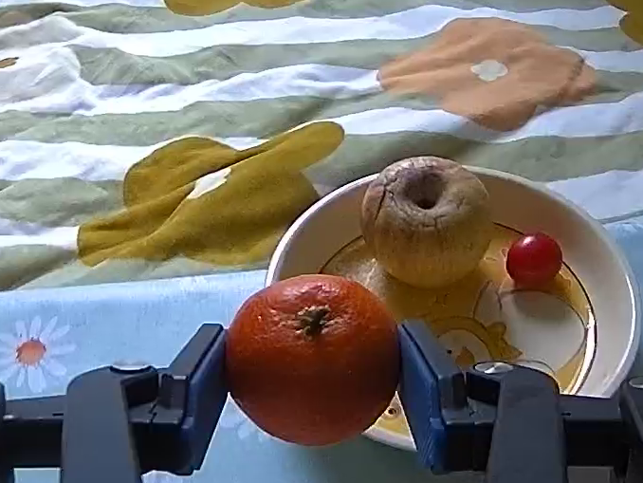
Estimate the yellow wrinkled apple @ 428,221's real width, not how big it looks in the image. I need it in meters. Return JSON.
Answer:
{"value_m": 0.070}
